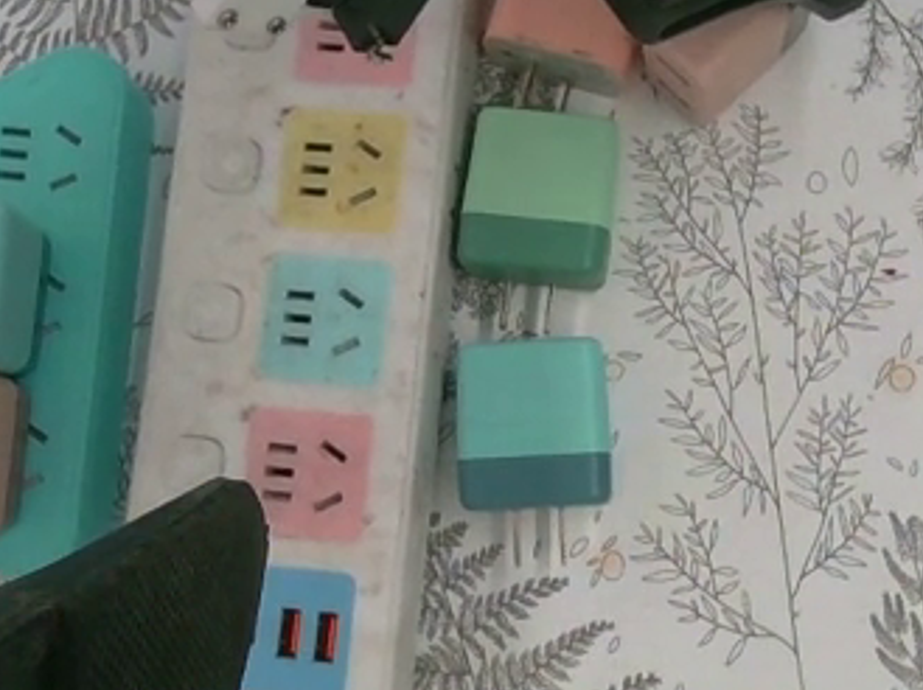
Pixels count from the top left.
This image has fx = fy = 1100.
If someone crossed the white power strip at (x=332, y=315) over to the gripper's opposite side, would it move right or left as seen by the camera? right
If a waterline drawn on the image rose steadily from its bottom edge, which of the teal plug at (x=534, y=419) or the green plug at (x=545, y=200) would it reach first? the teal plug
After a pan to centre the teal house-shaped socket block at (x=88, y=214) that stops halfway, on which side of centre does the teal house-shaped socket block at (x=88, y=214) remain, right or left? left
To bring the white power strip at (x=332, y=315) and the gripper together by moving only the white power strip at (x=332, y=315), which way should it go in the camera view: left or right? right
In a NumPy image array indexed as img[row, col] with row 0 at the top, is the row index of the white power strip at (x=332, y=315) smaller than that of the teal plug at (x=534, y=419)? yes
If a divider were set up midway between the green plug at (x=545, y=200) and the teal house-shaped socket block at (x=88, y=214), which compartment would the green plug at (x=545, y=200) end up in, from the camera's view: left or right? right
